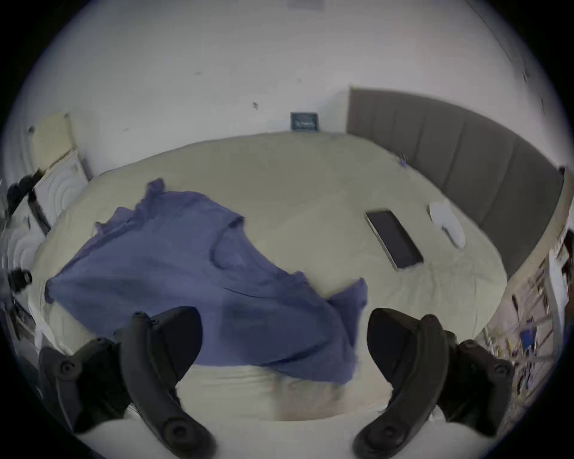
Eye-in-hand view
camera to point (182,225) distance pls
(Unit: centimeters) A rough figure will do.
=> 30 cm
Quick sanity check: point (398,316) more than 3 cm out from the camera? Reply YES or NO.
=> YES
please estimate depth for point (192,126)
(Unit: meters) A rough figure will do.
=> 0.84 m
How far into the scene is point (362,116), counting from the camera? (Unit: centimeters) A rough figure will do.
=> 71 cm
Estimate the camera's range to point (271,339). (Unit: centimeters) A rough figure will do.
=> 17 cm
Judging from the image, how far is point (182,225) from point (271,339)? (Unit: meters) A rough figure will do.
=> 0.27 m
